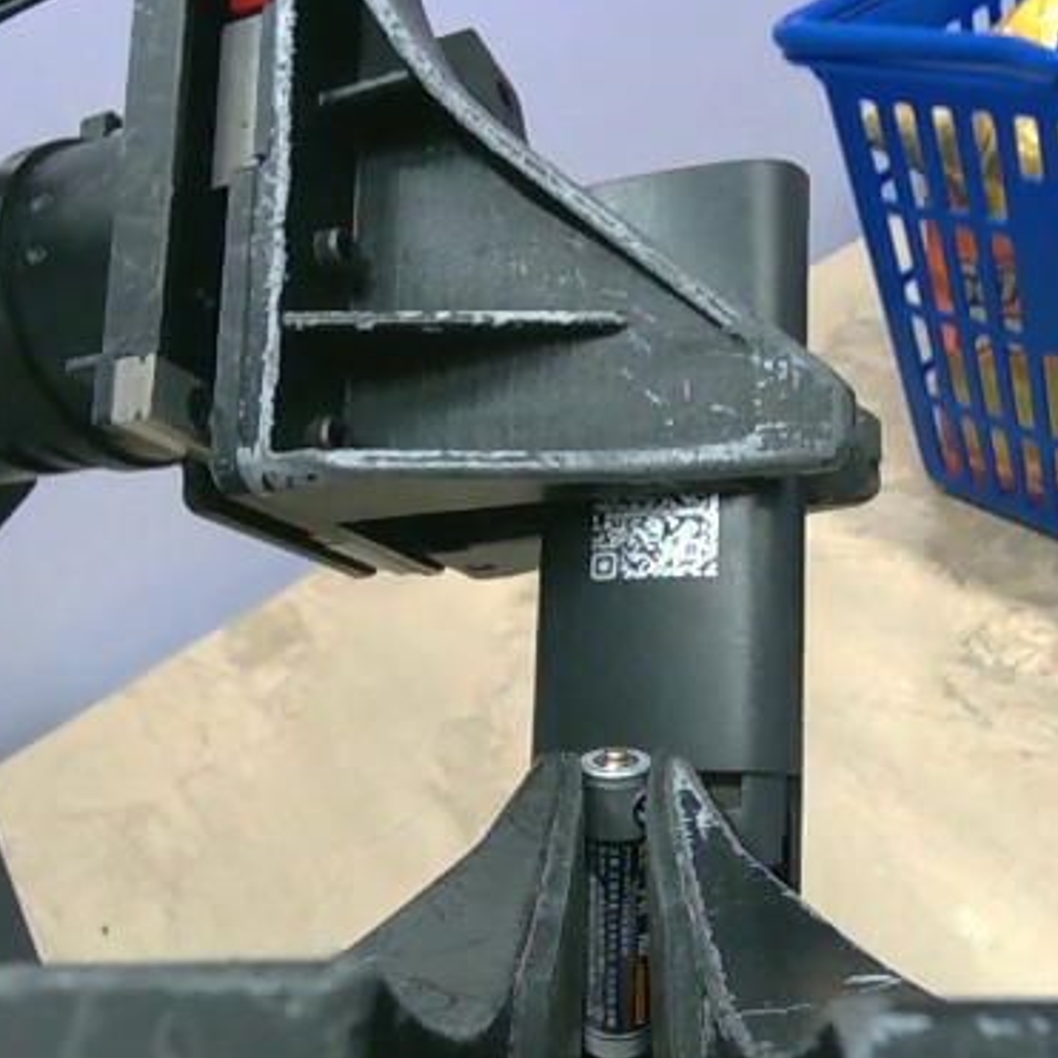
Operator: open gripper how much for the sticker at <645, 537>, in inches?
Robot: 0.4 in
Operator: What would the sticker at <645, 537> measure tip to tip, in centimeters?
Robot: 1.8 cm
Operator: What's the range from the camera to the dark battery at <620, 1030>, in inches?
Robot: 5.2 in
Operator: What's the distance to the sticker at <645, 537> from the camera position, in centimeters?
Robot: 15.8 cm
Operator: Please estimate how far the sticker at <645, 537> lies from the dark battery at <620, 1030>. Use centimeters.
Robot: 6.6 cm
